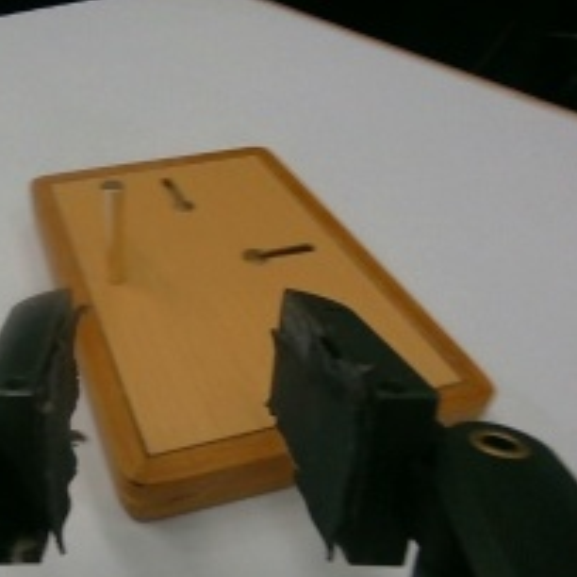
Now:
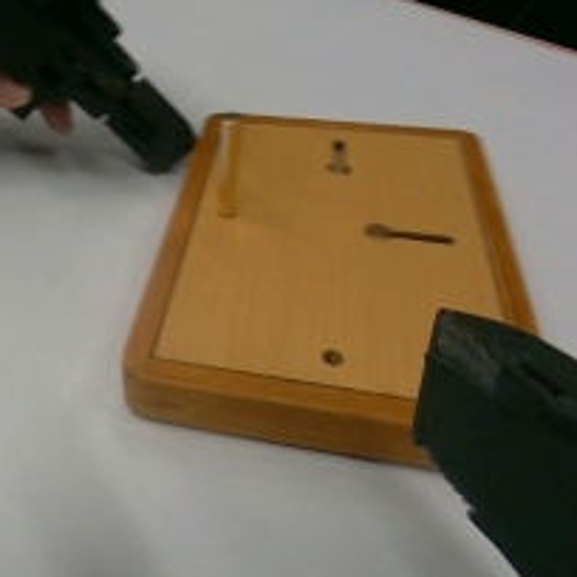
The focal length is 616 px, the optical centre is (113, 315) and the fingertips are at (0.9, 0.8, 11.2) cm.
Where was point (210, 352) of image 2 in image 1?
[198, 427]
